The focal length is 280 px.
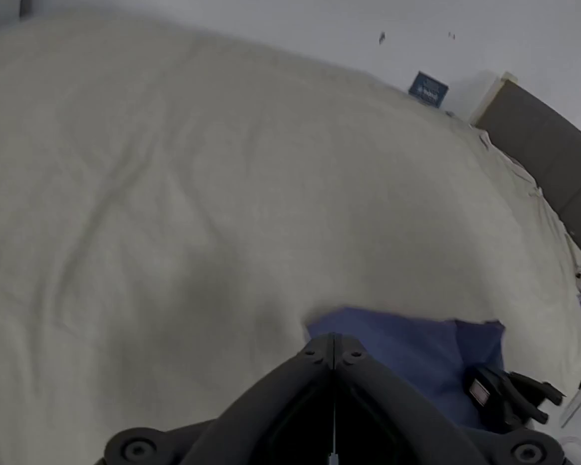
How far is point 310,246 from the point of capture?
30.0 centimetres

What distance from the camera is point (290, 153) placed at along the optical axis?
0.398 meters

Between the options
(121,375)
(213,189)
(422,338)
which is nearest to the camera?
(121,375)

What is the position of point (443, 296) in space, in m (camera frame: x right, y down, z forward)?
(0.187, 0.083, 0.311)

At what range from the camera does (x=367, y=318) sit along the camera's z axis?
0.245 meters

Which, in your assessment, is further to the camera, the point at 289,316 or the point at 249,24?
the point at 249,24

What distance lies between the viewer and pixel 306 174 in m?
0.377

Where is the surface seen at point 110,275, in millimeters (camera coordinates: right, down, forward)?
(-151, 37, 208)

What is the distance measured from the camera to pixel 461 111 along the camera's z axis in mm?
1104

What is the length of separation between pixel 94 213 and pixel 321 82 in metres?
0.648

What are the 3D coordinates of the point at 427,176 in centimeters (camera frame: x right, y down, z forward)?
(26.5, -10.7, 49.6)

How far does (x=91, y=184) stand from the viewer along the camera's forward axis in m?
0.252

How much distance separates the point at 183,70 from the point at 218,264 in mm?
440

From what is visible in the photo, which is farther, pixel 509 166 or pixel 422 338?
pixel 509 166

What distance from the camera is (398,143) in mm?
558

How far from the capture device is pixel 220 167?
332 millimetres

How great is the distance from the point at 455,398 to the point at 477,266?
0.238 meters

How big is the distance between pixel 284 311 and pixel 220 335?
60 millimetres

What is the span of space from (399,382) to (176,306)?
189 mm

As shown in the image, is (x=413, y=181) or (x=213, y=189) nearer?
(x=213, y=189)

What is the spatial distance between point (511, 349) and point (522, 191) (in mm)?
631

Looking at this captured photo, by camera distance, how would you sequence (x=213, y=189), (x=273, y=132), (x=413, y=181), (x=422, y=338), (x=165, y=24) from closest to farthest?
1. (x=422, y=338)
2. (x=213, y=189)
3. (x=273, y=132)
4. (x=413, y=181)
5. (x=165, y=24)

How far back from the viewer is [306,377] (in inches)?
3.15
